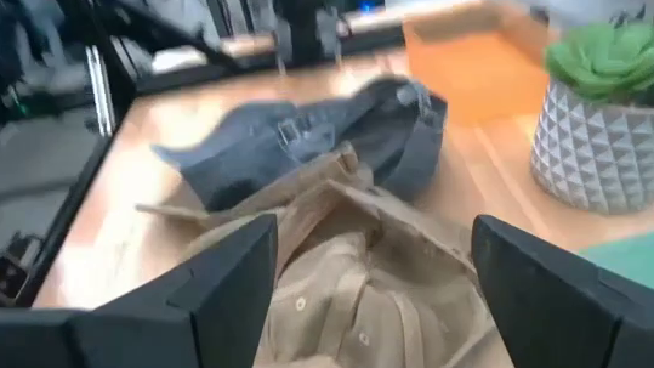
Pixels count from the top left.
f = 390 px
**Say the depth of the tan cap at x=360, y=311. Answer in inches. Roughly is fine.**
roughly 11 in

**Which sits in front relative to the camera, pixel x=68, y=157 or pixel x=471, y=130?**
pixel x=471, y=130

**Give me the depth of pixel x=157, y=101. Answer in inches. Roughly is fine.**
roughly 28 in

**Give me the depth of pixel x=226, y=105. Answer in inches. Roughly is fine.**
roughly 26 in

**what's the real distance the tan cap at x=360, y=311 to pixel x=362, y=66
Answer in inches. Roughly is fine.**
roughly 20 in

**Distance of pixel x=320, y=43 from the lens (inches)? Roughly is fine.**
roughly 28 in

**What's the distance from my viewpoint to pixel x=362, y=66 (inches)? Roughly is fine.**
roughly 27 in

